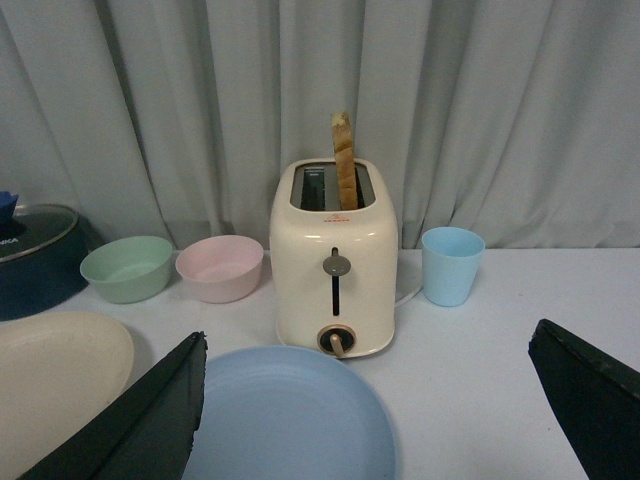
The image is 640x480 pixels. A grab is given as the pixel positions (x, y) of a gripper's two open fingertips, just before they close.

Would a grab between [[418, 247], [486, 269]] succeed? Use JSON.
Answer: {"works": true}

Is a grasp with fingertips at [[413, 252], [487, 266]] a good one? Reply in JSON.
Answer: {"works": true}

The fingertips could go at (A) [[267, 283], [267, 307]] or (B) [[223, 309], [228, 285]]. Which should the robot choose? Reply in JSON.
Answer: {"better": "B", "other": "finger_hits_object"}

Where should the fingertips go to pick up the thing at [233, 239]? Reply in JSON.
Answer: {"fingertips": [[171, 282], [199, 278]]}

